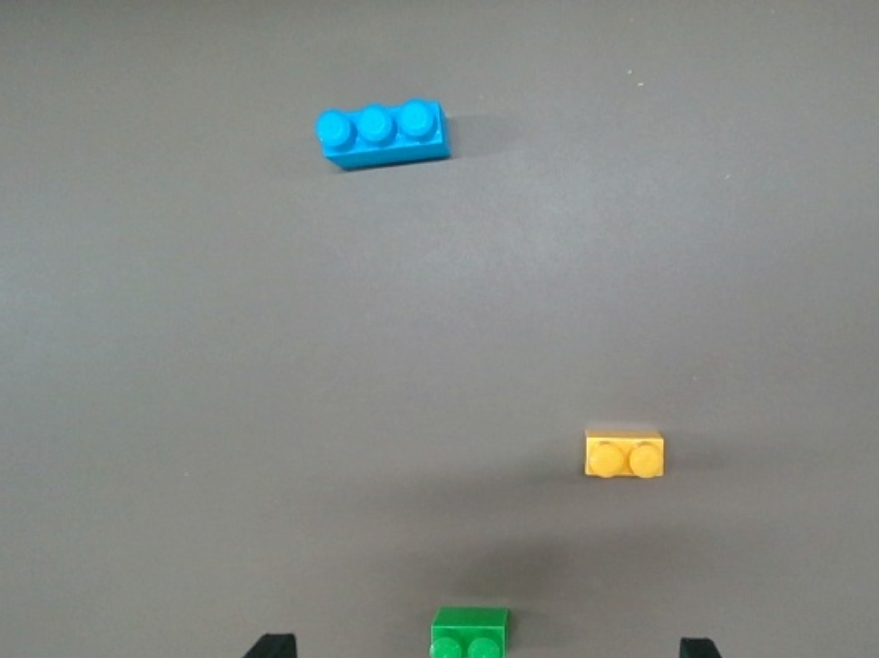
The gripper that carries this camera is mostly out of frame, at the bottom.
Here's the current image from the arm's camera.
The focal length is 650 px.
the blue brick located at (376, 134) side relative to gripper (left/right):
left
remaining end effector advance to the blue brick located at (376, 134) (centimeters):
34
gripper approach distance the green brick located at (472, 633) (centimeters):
37
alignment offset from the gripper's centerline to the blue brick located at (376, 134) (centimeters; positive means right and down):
[-11, -24]
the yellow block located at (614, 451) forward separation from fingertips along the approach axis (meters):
0.35
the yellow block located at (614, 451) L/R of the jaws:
right
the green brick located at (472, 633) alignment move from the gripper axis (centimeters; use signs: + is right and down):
[-4, 16]
